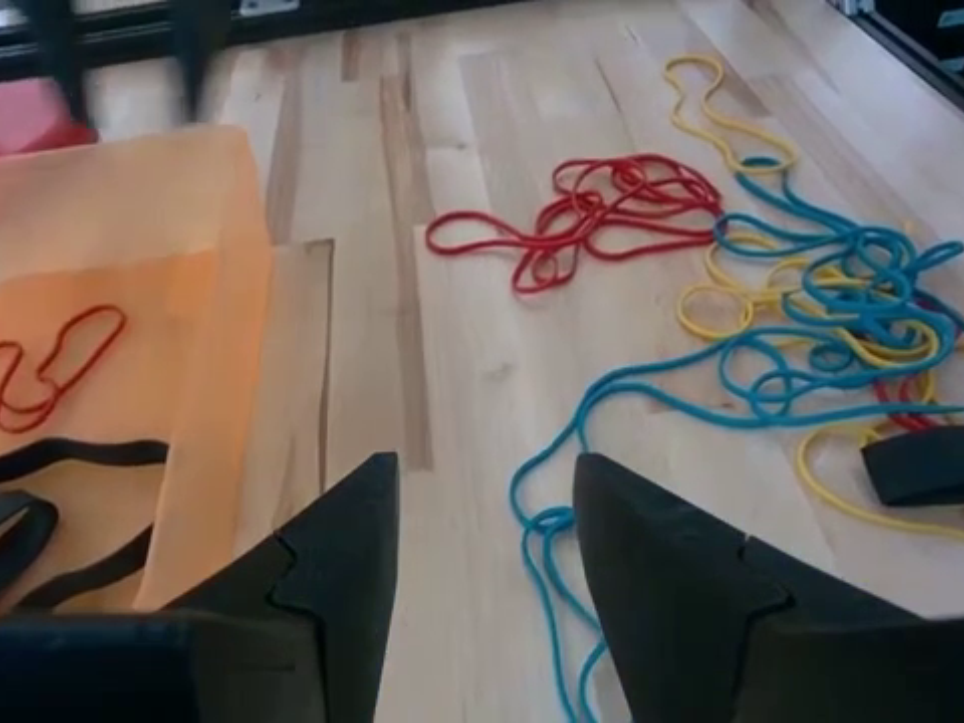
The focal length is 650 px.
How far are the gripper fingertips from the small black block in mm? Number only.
185

